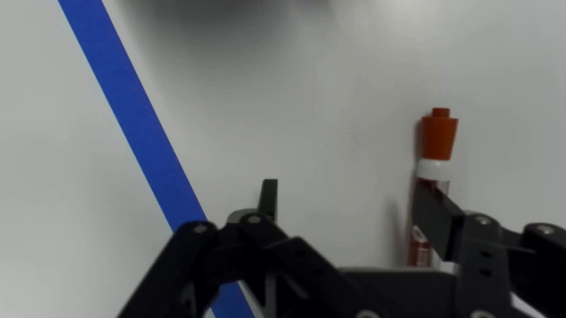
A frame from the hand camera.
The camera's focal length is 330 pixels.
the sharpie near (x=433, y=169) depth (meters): 0.184
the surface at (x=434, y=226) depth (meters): 0.140
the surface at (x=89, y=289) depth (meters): 0.217
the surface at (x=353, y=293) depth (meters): 0.076
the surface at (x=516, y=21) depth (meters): 0.180
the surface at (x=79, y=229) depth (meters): 0.211
